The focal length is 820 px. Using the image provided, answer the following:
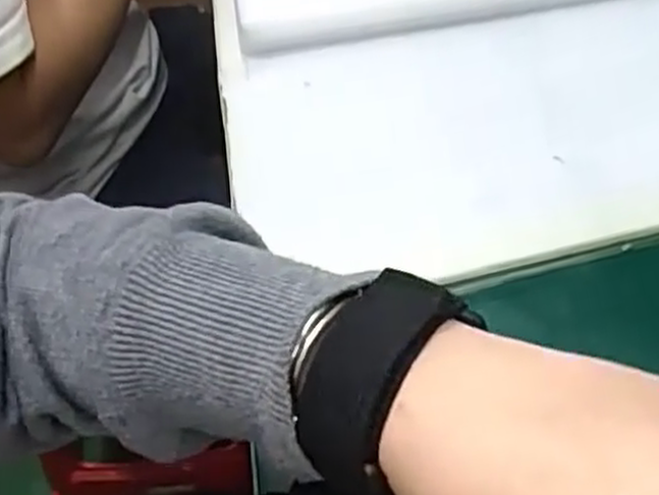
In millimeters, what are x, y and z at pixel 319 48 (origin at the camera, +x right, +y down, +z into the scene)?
(-7, -135, 547)

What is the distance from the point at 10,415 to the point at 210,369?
0.334 ft

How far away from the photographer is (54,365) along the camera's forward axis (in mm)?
286

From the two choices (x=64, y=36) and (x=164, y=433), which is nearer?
(x=164, y=433)

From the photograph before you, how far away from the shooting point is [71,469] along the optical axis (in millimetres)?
1060

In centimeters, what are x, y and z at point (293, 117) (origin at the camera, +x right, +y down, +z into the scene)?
(-2.4, -8.8, 55.3)

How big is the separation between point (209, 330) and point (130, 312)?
0.094 feet

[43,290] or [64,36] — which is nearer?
[43,290]

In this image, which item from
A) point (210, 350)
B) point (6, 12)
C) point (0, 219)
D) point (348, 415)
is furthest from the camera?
point (6, 12)

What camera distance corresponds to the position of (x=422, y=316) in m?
0.219

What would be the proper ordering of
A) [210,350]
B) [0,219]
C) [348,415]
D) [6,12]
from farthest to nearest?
1. [6,12]
2. [0,219]
3. [210,350]
4. [348,415]

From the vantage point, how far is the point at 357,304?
22.8cm

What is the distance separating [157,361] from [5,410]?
0.080 metres

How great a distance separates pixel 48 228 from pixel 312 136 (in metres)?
0.285

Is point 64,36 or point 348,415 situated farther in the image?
point 64,36

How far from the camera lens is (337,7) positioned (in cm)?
54.4

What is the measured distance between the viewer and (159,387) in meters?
0.267

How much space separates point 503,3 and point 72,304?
1.264ft

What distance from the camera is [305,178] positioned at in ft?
1.909

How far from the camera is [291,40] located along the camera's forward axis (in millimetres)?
548

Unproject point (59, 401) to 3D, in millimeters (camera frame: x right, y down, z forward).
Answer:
(-96, 54, 297)

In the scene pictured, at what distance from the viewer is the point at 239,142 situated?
563 mm

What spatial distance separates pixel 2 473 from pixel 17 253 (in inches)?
36.45
